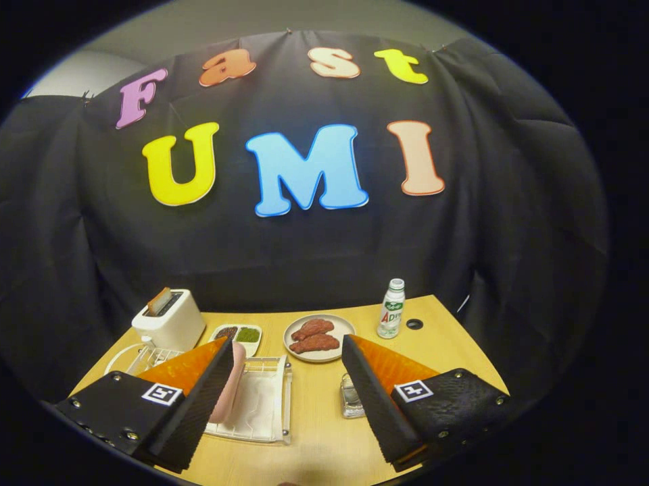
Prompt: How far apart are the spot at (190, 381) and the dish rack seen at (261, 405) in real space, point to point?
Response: Straight-line distance, the spot at (190, 381) to the dish rack seen at (261, 405): 40.4cm.

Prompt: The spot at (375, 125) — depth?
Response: The camera is separated from the spot at (375, 125) by 60.9cm.

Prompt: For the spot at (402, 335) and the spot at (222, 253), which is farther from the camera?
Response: Of the pair the spot at (402, 335) and the spot at (222, 253), the one farther out is the spot at (222, 253).

